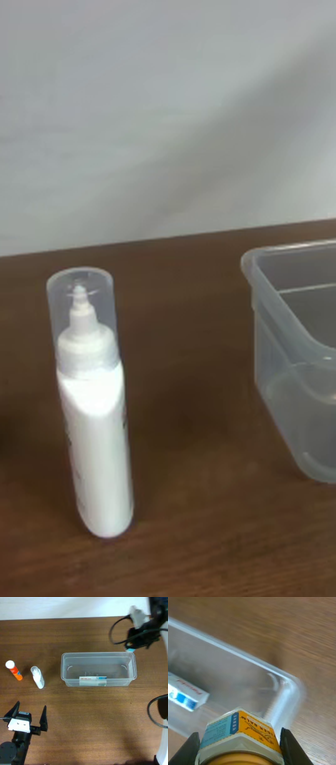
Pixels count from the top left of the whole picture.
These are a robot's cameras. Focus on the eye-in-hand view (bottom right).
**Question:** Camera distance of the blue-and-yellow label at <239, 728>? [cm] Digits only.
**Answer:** 7.4

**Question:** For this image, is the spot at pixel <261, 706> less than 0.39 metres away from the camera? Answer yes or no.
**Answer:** Yes

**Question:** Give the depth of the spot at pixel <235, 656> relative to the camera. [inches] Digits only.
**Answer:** 12.0

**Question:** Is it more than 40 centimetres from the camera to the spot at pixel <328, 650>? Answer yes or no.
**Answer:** No

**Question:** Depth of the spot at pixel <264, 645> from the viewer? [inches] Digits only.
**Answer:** 11.7

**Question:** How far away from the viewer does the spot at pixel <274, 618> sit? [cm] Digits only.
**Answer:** 29.0

